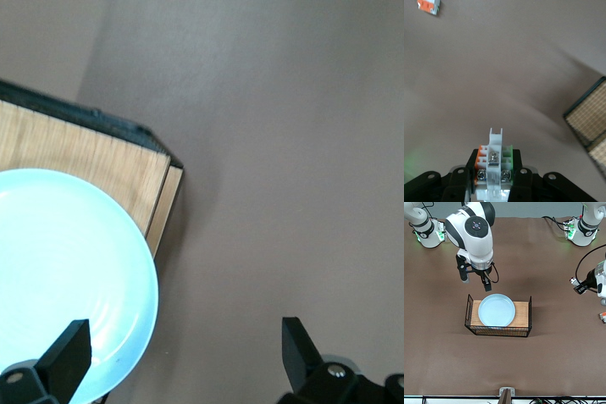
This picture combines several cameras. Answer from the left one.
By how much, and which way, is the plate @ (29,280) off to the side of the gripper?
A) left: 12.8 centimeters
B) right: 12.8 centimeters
A) left: 12.8 centimeters
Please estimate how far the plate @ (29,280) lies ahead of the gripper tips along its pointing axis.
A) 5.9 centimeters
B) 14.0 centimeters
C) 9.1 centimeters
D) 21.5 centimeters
C) 9.1 centimeters
